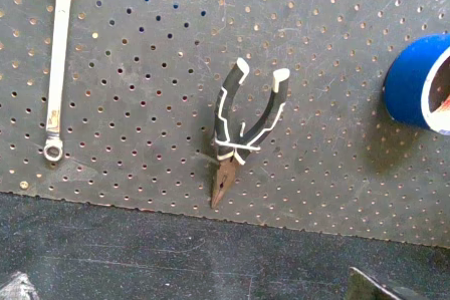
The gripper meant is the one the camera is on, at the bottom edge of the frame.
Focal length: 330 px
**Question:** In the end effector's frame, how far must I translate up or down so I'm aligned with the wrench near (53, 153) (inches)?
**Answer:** 2.3 in down.

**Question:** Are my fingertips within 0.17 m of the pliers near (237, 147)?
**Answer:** No.

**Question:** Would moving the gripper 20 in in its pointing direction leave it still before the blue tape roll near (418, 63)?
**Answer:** No.

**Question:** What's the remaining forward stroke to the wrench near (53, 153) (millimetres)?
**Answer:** Around 224 mm.

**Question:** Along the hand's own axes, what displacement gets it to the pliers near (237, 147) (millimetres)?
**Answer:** 42 mm to the right, 51 mm down and 234 mm forward.

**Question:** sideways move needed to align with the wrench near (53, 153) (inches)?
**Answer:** 5.6 in to the left.

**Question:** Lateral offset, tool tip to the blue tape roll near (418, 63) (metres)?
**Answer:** 0.212 m to the right.

